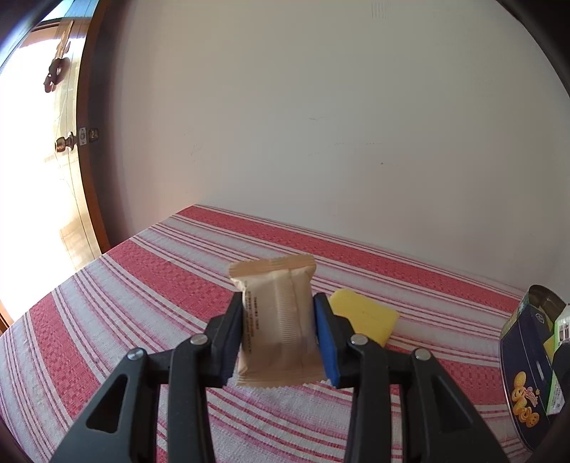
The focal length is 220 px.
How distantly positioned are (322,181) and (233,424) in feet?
1.10

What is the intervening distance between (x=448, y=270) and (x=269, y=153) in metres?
0.37

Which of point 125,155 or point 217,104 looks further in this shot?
point 125,155

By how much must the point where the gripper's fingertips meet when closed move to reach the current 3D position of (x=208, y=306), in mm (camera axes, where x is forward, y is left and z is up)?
(81, 73, -30)

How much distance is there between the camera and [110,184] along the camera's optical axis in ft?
1.96

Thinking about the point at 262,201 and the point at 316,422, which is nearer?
the point at 316,422

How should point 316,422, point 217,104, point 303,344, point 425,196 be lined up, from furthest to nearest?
point 217,104 → point 425,196 → point 316,422 → point 303,344

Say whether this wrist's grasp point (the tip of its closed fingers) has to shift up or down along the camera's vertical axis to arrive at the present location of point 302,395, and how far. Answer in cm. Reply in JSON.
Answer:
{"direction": "down", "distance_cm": 8.0}

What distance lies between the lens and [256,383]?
0.09m

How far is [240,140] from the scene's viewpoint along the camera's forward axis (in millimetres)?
358

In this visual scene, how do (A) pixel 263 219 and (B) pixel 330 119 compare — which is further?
(A) pixel 263 219

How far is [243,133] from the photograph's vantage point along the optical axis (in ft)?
1.15

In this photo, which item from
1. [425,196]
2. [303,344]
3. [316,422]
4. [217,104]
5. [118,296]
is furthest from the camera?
[217,104]

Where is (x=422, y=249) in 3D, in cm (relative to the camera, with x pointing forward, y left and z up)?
(31.5, -24.2, -1.1)

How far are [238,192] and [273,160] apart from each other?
9.9 cm

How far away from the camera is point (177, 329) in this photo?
18.0cm

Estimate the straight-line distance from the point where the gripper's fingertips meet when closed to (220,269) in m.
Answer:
0.16

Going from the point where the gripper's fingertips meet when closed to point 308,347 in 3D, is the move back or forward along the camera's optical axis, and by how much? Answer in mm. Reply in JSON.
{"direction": "back", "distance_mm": 38}

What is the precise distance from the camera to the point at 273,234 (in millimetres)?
358

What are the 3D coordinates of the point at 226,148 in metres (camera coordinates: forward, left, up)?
(0.377, 0.101, 0.179)

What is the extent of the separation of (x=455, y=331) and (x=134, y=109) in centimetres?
79.3

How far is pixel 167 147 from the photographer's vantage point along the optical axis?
429mm

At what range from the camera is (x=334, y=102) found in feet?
0.89

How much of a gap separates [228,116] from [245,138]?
0.06 m

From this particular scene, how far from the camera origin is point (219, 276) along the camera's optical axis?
254mm

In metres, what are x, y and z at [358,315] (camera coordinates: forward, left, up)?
(0.171, -0.067, -0.061)

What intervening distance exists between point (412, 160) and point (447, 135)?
75 mm
